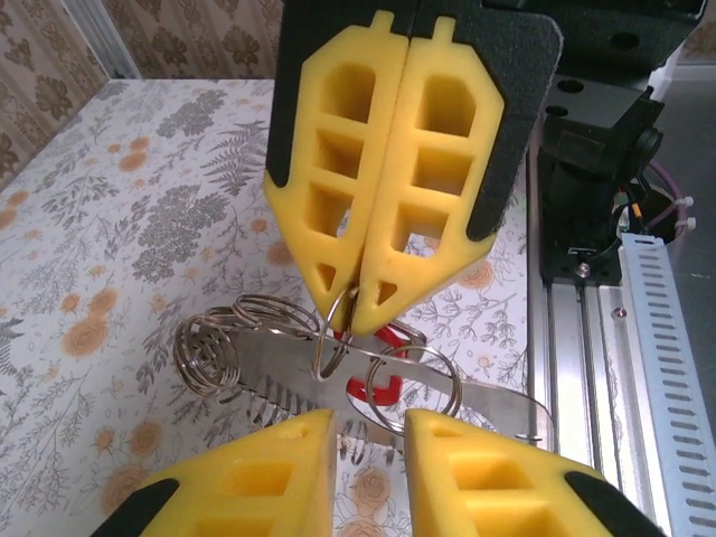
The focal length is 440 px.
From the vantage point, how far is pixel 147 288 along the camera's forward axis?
18.68 inches

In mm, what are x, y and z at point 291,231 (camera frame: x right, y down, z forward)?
(-16, -9, 98)

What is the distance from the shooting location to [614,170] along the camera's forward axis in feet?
1.189

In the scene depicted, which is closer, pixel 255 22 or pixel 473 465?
pixel 473 465

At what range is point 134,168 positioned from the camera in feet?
1.991

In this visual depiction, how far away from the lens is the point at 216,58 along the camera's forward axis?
0.777 metres

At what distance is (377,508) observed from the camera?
0.322m

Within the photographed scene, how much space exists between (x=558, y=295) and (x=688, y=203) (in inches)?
6.99

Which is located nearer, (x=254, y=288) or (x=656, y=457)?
(x=656, y=457)

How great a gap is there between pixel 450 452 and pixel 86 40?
0.956 metres

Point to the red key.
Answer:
[378, 393]

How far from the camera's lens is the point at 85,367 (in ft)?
1.386

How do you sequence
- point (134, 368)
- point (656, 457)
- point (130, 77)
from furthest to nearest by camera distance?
point (130, 77) → point (134, 368) → point (656, 457)

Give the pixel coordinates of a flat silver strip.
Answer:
(280, 356)

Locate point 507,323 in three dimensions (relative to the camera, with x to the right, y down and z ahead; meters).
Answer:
(0.134, 0.050, 0.400)

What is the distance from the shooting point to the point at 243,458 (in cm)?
7.1

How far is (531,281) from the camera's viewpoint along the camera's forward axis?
424mm

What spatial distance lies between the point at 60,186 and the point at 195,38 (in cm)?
34.8

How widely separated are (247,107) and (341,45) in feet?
2.092
